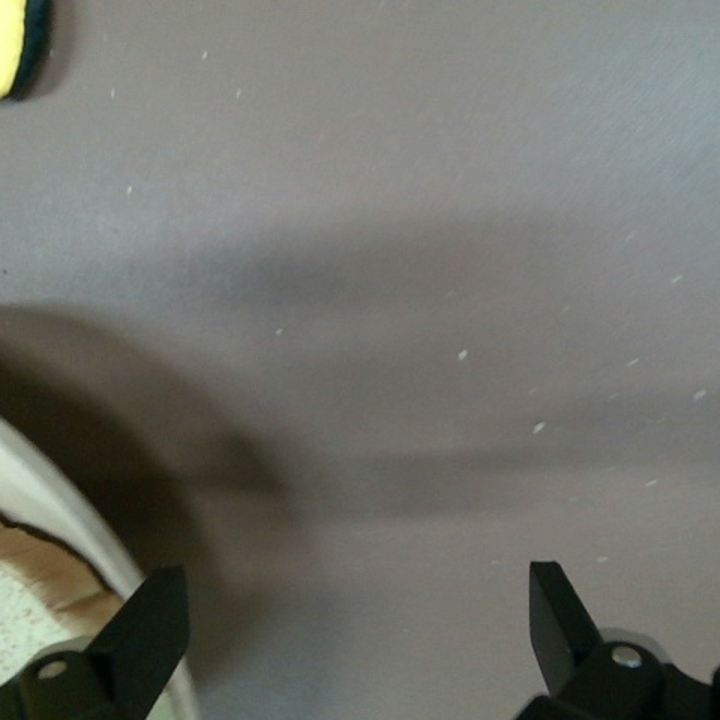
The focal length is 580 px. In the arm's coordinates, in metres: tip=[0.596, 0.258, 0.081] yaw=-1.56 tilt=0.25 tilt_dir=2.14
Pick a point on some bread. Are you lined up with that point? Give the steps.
Bread: at (11, 593)
Where the gripper would land: (412, 455)
Error right in the picture: about -0.127 m
Error up in the picture: about -0.028 m
Picture right, in the arm's axes = (cos(yaw), sin(yaw)) = (cos(-1.56), sin(-1.56)) = (0.011, -1.000)
Picture up, in the arm's axes = (-sin(yaw), cos(yaw)) = (1.000, 0.011)
Move = error right * picture right + error up * picture up = -0.127 * (0.011, -1.000) + (-0.028) * (1.000, 0.011) = (-0.029, 0.127) m
New position = tip + move = (0.596, 0.258) + (-0.029, 0.127) = (0.567, 0.385) m
Length of the move = sqrt((-0.029)^2 + 0.127^2) = 0.130 m
Lined up (within 0.02 m)? 0.130 >= 0.02, so no
